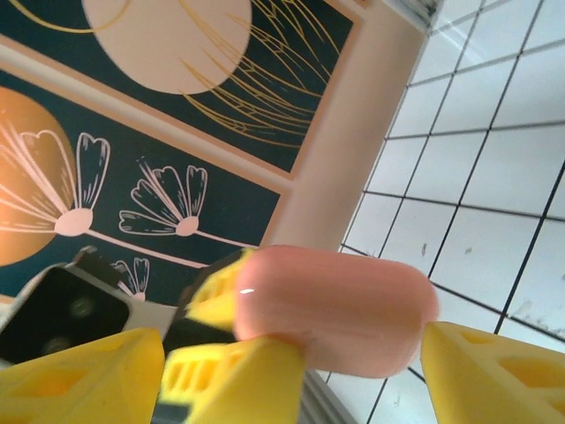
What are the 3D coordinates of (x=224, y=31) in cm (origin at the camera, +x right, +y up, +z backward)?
(-9.6, 30.6, -57.6)

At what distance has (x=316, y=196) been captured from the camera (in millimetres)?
667

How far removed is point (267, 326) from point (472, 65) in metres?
0.537

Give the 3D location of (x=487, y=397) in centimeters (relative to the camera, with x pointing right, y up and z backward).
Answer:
(3.8, -3.4, -6.4)

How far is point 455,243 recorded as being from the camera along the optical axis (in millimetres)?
407

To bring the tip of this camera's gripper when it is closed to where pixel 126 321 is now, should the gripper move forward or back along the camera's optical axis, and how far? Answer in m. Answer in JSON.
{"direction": "forward", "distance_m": 0.063}

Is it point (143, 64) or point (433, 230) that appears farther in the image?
point (143, 64)

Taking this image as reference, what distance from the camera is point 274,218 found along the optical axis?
0.649 meters

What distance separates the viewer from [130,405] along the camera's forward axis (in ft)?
0.251

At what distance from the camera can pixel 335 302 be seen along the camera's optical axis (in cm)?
9.4

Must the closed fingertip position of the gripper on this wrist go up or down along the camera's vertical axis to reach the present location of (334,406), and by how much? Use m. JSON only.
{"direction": "down", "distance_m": 0.229}

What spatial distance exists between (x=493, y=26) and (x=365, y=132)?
0.260 meters

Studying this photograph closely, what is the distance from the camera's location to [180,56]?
0.558m

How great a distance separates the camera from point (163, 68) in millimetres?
552

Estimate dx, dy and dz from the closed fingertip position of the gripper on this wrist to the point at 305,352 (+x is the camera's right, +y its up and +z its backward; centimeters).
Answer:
(0.5, -0.5, -0.8)

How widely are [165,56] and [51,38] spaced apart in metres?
0.155

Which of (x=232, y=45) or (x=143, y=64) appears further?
(x=232, y=45)

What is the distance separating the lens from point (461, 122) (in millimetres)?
470

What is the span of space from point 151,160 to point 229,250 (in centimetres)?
20.2

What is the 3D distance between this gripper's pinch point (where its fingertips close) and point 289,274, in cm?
1.9

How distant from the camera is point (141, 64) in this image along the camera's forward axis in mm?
540

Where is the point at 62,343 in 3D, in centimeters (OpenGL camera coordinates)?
(-8.7, -5.0, -13.6)

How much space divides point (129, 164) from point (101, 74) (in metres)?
0.139

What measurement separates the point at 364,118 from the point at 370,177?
0.457 ft

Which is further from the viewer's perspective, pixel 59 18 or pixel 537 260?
pixel 59 18

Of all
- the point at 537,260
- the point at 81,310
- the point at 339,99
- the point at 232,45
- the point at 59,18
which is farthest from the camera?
the point at 339,99

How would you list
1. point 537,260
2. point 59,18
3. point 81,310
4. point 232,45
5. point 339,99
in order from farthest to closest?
point 339,99, point 232,45, point 59,18, point 537,260, point 81,310
